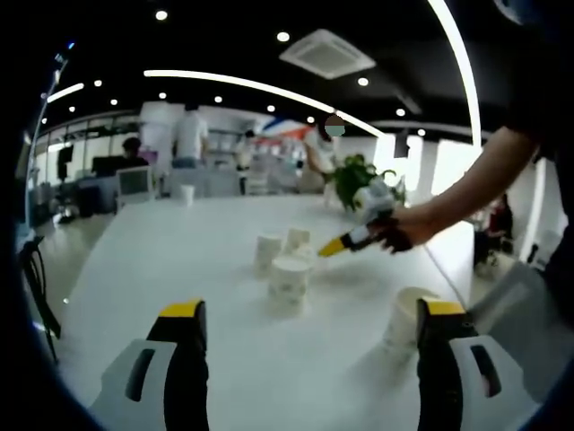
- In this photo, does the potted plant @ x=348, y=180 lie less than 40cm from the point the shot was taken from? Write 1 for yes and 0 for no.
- 0
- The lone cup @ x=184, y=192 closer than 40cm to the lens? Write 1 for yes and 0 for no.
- 0
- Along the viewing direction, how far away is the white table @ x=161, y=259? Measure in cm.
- Approx. 33.8cm.
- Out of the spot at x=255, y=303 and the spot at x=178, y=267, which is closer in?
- The spot at x=255, y=303.
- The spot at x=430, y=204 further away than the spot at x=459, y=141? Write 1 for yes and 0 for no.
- 0
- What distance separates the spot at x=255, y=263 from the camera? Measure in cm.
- Approx. 37.8cm.
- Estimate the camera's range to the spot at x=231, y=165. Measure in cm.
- Approx. 478.5cm.
